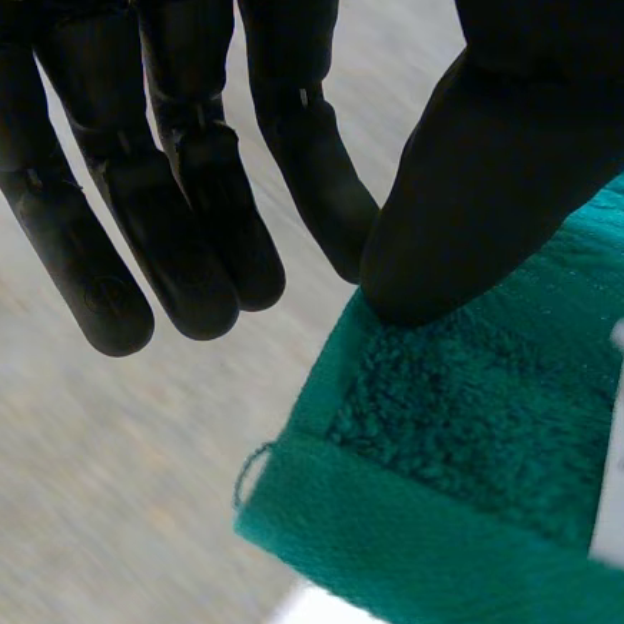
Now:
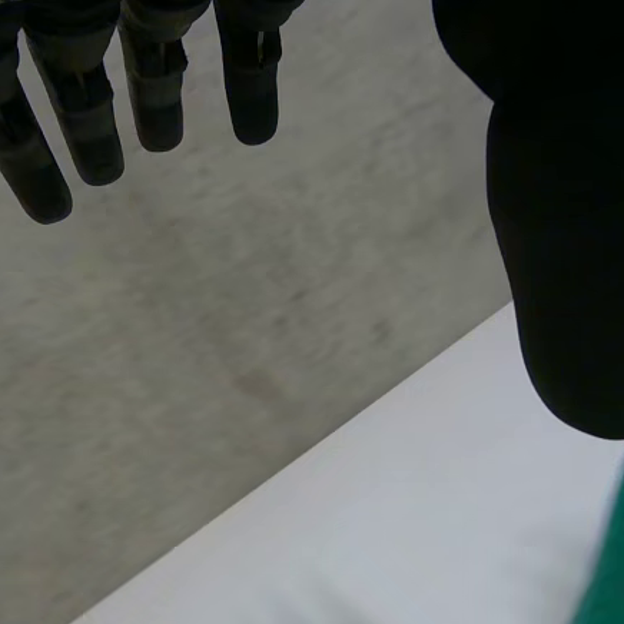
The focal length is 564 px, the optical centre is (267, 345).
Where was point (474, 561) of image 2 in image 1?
out of view
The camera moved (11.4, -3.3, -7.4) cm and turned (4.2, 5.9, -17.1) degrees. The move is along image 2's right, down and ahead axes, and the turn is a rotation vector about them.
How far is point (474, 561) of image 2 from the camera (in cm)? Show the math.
Match in image 1: out of view, so can't triangulate
Depth by eye ≈ 34.4 cm
